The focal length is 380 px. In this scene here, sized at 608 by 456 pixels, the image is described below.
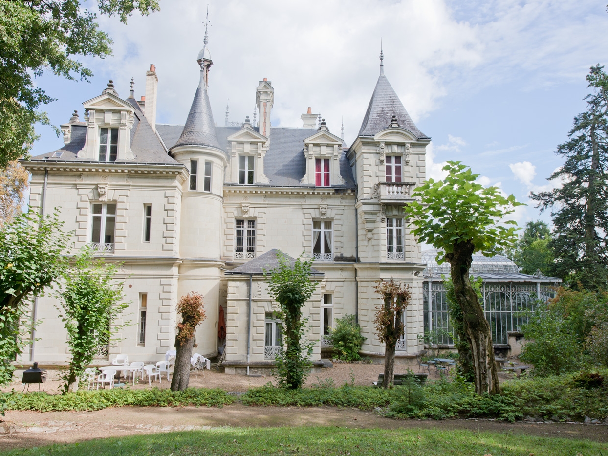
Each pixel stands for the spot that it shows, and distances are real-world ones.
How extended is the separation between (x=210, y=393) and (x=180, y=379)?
1.05 meters

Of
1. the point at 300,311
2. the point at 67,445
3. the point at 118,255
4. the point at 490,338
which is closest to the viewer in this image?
the point at 67,445

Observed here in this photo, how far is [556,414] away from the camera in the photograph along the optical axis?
375 inches

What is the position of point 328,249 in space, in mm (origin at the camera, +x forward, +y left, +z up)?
(21512, -1378, -1246)

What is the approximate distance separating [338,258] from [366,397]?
10628 millimetres

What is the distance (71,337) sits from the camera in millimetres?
11246

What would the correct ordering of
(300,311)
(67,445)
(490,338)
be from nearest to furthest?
(67,445) < (490,338) < (300,311)

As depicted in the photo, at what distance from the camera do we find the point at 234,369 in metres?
16.2

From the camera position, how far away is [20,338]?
368 inches

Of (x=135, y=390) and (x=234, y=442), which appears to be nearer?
(x=234, y=442)

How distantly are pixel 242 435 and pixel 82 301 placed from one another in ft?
22.3

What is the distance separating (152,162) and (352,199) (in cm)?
1081

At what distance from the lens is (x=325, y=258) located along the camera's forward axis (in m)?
21.3

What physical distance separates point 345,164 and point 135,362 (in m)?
15.3

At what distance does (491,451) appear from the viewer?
6752 millimetres

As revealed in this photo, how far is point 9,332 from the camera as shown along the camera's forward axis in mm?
8808

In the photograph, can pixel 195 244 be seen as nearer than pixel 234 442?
No

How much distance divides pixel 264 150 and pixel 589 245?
881 inches

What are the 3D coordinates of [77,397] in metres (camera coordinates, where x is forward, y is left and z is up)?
(10.59, 6.49, -4.84)

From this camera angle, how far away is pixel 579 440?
768 centimetres

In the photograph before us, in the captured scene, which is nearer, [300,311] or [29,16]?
[29,16]

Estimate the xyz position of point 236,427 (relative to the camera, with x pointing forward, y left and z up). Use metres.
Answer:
(8.84, 1.59, -4.69)

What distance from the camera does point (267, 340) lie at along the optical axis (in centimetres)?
1695
